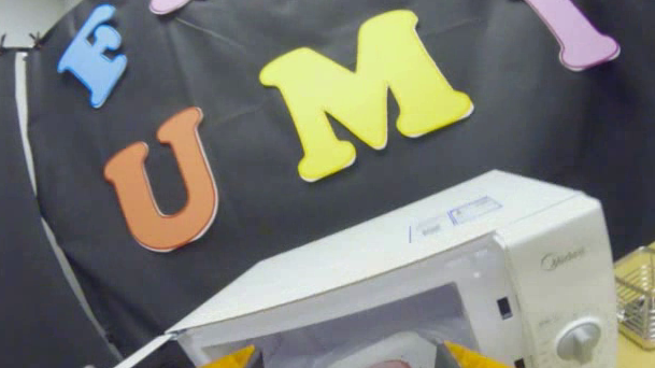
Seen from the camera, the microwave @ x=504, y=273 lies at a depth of 23.0 centimetres.
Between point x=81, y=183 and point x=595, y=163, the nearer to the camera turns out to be point x=595, y=163.
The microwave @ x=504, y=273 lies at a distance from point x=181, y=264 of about 62.8 centimetres.
